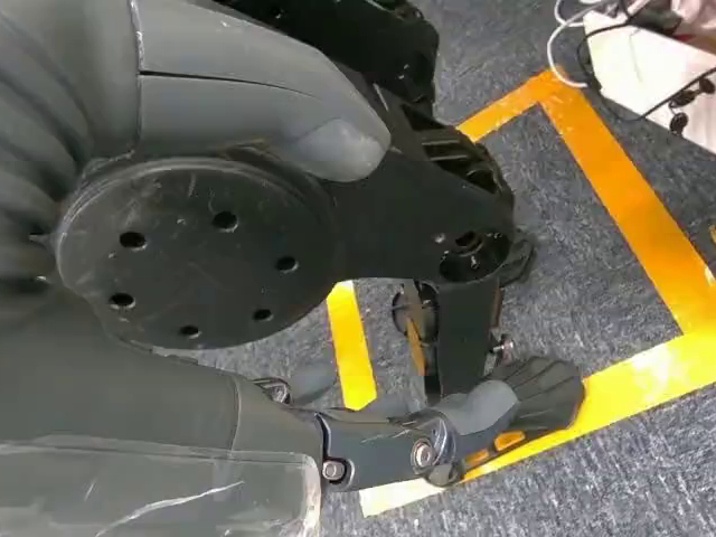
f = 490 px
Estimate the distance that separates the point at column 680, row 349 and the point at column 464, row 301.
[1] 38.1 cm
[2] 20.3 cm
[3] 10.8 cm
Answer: 1
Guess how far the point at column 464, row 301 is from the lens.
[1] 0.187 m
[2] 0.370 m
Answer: 2
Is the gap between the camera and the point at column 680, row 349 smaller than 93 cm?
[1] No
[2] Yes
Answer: 2
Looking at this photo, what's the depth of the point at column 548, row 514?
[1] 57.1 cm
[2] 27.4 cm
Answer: 1
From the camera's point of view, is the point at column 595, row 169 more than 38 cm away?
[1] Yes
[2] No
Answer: 1
